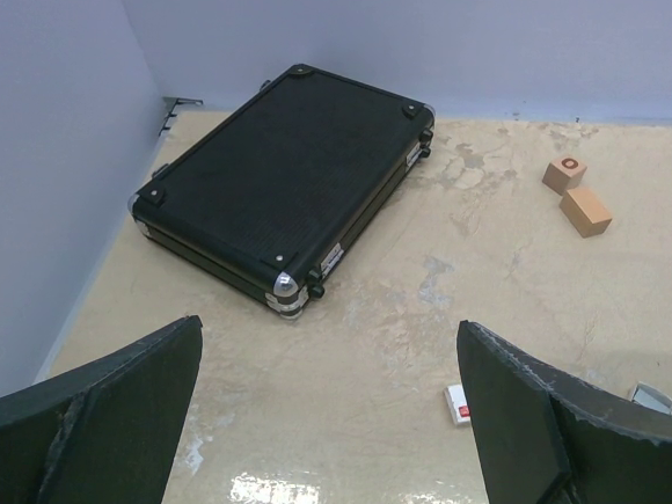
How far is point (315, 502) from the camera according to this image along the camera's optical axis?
0.335m

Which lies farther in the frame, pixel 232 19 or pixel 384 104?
pixel 232 19

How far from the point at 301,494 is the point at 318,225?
222 mm

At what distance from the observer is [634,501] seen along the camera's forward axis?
5.7 centimetres

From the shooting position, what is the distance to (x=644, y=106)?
58.3 centimetres

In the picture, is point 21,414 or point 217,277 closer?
point 21,414

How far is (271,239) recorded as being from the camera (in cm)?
41.0

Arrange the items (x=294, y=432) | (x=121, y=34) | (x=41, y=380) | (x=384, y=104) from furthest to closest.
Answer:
(x=121, y=34)
(x=384, y=104)
(x=41, y=380)
(x=294, y=432)

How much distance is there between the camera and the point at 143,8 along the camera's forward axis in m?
0.574

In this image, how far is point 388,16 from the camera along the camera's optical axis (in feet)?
1.779

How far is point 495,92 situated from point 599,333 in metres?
0.353

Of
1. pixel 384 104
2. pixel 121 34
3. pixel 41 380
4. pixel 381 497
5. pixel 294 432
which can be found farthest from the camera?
pixel 121 34

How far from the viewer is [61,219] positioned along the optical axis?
477 millimetres

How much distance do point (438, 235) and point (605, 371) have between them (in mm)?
201

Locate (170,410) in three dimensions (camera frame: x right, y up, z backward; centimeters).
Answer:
(-4.5, -4.3, -12.3)

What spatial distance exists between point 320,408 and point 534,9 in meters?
0.497

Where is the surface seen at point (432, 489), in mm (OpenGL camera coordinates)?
(73, -179, -335)

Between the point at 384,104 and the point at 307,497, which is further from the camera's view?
the point at 384,104

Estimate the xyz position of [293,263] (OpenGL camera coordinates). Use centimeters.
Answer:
(-3.6, -1.0, -39.3)

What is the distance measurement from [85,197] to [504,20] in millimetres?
525

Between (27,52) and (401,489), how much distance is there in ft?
1.649

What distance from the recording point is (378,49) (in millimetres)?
576

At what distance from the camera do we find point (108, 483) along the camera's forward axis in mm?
91
